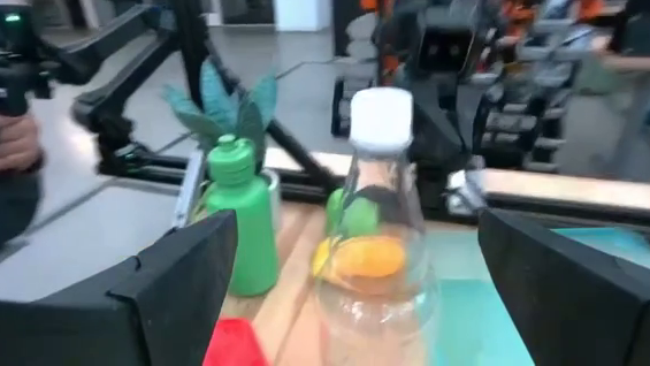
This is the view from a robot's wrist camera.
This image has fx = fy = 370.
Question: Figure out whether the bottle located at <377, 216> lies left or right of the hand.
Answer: right

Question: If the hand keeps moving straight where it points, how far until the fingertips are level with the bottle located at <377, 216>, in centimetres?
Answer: 8.1 cm

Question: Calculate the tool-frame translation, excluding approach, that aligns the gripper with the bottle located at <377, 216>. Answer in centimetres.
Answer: 1.9 cm to the right, then 4.2 cm down

